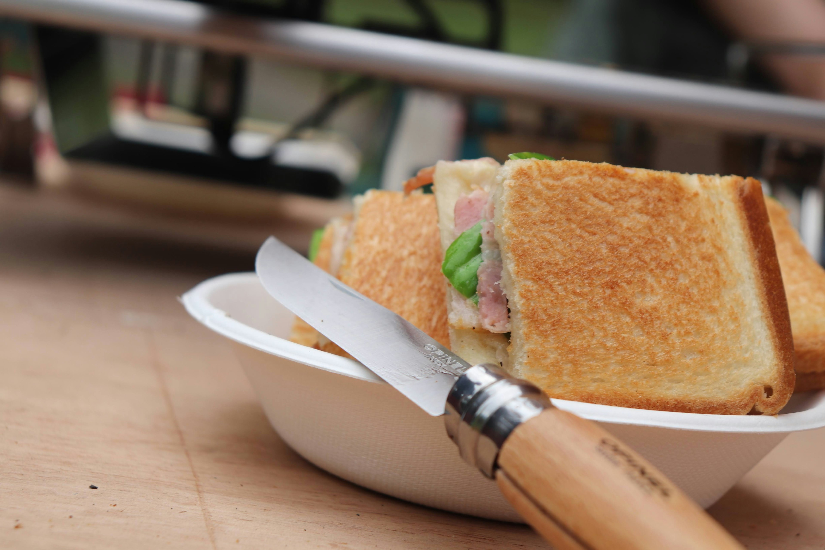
1. The sandwich half located at (619, 283) length? I need it in mm.
99 millimeters
2. What width must the gripper clear to close on the metal ferrule on knife located at (488, 412)? I need it in mm.
20 millimeters
3. Along the viewing direction, how far away is the knife blade located at (361, 327)? I need it in mm.
229 millimeters
4. Hey, how wide's the knife blade located at (361, 327)? I need it in mm.
15 millimeters
